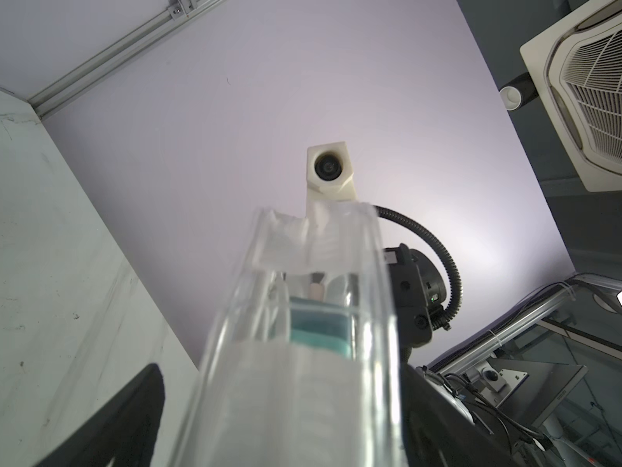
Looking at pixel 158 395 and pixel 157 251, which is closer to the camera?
pixel 158 395

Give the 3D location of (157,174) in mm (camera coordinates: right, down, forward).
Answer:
(-363, -130, 582)

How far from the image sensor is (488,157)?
715 mm

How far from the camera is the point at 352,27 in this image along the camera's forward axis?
2.052 ft

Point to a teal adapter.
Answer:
[319,325]

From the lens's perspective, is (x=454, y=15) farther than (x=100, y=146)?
Yes

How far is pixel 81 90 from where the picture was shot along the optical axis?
0.53m

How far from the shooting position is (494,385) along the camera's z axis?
71.2 cm

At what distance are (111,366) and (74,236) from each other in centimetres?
22.3

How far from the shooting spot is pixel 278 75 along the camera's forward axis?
0.61 m

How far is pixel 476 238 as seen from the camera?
0.73 metres

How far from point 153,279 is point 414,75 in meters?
0.78

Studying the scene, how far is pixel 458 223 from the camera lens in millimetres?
722

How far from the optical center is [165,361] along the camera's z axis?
48.0cm

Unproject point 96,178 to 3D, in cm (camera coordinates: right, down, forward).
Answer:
(-49.9, -12.0, 55.8)

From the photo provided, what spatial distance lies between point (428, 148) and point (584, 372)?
0.52 m

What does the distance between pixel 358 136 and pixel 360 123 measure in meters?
0.03
